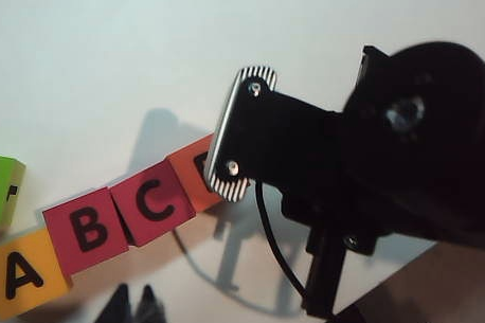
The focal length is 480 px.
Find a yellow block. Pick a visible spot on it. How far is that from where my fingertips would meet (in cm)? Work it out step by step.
Where the fingertips would meet: at (133, 304), depth ≈ 9.5 cm
Yellow block: at (21, 269), depth ≈ 34.5 cm
Ahead = object depth − fingertip depth = 34.5 − 9.5 = 25.0 cm
Right of the fingertips ≈ -10.4 cm
Down from the fingertips ≈ 7.5 cm
Straight-line distance = √(ahead² + right² + down²) = √(25.0² + (-10.4)² + 7.5²) = 28.1 cm
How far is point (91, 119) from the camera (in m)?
0.427
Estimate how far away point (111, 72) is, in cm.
43.9
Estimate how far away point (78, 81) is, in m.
0.433
